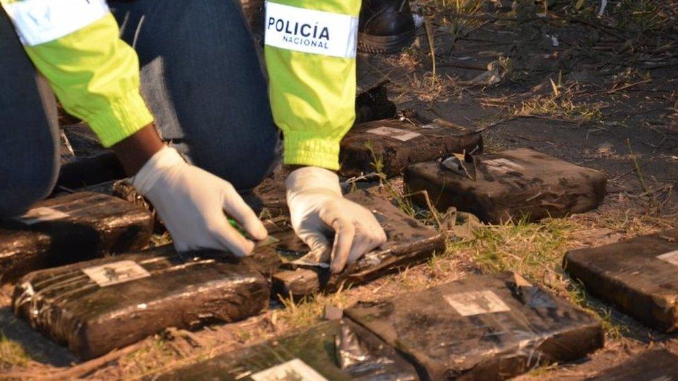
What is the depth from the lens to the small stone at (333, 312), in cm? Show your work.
Edge pixels: (323, 312), (343, 312)
Actual span across the view: about 5.0 cm
Apparent span = 343 - 323 = 20 px
Focal length: about 960 px
Depth = focal length * actual span / apparent span = 960 * 5.0 / 20 = 240.0 cm
